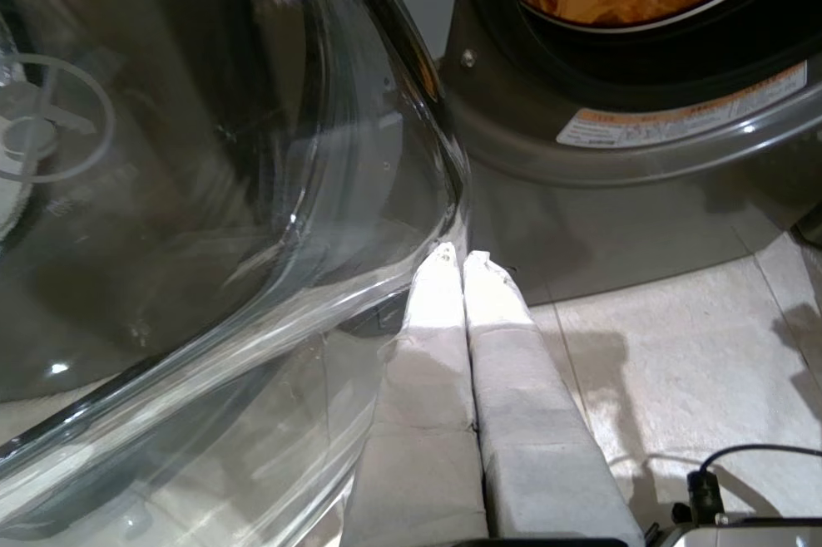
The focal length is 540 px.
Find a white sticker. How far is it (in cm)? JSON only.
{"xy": [596, 130], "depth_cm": 52.7}
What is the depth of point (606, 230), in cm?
64.4
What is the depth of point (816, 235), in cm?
83.9
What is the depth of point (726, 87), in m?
0.51
